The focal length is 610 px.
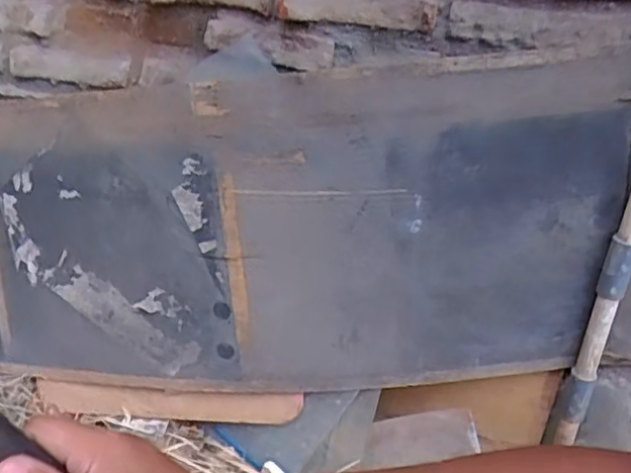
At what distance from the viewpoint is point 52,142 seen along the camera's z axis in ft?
2.91

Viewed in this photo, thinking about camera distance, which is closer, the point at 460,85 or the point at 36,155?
the point at 460,85

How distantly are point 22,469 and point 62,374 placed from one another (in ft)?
2.44

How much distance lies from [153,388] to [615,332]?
0.69 m

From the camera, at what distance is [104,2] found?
37.57 inches

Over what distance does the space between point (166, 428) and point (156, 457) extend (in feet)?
2.20

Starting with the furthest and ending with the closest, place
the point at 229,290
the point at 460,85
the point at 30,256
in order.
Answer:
the point at 30,256
the point at 229,290
the point at 460,85

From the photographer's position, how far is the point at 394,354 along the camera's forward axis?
0.85 meters

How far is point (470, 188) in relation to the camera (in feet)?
2.59

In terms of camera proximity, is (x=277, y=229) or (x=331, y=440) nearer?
(x=277, y=229)

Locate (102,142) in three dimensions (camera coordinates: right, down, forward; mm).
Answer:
(-300, -133, 862)

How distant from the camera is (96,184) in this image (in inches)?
34.33

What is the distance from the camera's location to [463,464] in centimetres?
34.1

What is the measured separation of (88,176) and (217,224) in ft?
0.70

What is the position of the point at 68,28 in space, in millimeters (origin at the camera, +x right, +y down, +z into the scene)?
(-404, -340, 1000)

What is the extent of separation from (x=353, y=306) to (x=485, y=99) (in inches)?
12.49

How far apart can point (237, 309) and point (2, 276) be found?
0.41 meters

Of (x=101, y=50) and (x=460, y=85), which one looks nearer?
(x=460, y=85)

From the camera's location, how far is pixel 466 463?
34.2 centimetres

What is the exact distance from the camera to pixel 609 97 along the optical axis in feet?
2.57

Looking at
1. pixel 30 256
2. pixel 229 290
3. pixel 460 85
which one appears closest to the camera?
pixel 460 85

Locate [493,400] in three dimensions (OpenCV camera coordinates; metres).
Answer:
(0.275, 0.253, 0.943)

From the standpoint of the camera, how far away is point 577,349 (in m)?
0.88
